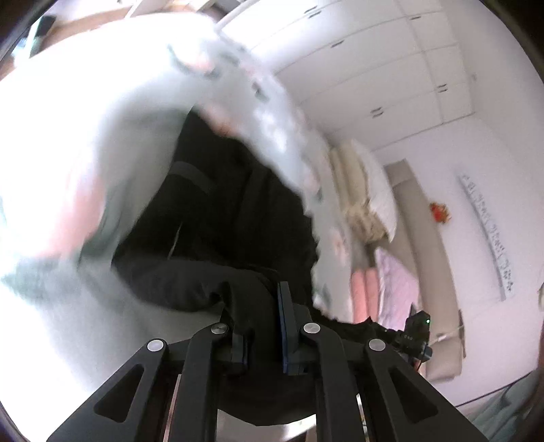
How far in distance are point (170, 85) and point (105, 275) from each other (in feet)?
1.383

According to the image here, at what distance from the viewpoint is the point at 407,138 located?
5.987 feet

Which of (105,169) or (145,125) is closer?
(105,169)

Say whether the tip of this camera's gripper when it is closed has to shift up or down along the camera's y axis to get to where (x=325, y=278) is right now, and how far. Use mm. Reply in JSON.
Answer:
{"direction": "down", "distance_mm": 123}

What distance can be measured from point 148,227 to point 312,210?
0.652m

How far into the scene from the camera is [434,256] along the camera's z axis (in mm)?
1128

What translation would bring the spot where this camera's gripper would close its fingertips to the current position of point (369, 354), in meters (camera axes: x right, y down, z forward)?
(0.035, 0.007, -0.073)

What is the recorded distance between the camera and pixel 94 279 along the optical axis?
0.179 meters

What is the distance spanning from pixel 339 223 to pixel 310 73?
149.8 centimetres

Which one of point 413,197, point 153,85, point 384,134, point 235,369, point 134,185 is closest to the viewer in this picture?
point 235,369

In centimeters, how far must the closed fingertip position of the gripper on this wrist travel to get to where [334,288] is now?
68.7

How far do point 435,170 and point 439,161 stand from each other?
0.141 m

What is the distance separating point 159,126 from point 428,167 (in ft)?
7.279

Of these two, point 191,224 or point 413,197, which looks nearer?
point 191,224

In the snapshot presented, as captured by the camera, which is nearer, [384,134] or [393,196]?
[393,196]

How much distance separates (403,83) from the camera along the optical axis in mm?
1338

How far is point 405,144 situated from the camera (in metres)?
1.821

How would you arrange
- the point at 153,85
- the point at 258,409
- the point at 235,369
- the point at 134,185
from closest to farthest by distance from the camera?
1. the point at 235,369
2. the point at 258,409
3. the point at 134,185
4. the point at 153,85

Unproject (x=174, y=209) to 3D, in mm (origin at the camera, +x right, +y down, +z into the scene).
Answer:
(-120, -30, 252)

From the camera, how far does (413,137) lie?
5.830 feet

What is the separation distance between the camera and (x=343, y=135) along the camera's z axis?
198.8cm

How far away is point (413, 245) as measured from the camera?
1.239m

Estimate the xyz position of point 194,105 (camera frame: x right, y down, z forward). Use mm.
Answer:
(-172, -299, 404)

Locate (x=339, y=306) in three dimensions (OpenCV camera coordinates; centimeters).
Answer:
(27.4, 27.9, 74.2)

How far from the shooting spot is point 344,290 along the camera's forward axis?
32.94 inches

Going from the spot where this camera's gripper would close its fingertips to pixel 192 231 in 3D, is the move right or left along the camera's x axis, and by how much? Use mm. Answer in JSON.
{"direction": "left", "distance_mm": 101}

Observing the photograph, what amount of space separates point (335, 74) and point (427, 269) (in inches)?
71.53
